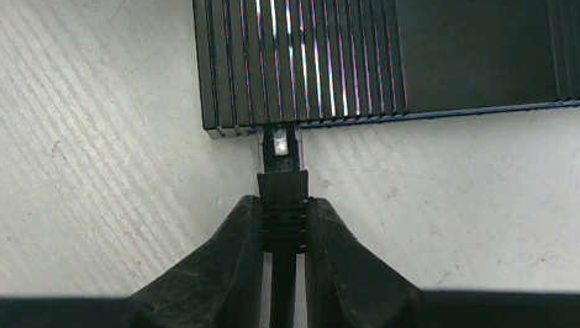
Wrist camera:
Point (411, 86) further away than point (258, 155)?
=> no
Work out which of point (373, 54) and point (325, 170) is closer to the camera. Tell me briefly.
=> Of point (373, 54) and point (325, 170), the camera is closer to point (373, 54).
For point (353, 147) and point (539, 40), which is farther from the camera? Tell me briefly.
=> Of point (353, 147) and point (539, 40), the one with the larger depth is point (353, 147).
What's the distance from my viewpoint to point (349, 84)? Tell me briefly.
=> Point (349, 84) appears at a camera distance of 13.1 cm.
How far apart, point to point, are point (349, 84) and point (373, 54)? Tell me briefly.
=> Going straight from point (349, 84) to point (373, 54) covers 0.9 cm.
